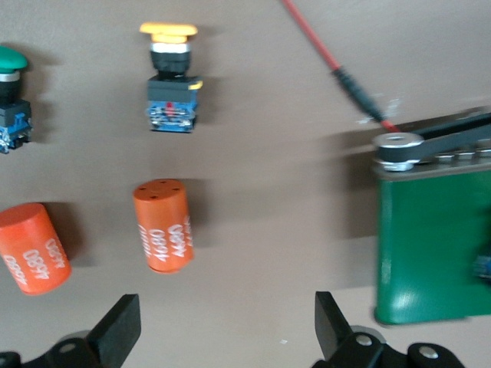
Question: left/right + up/down from the gripper axis to the green button at column 10, row 98
Roughly is fine.
Answer: 18cm to the left; 13cm up

Question: After going 13cm forward, am I still short of the green button at column 10, row 98? (yes/no)
Answer: no

